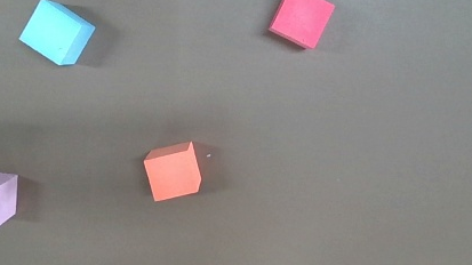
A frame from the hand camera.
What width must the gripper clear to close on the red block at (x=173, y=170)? 2.8 inches
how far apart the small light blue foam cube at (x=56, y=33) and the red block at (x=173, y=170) 9.1 inches
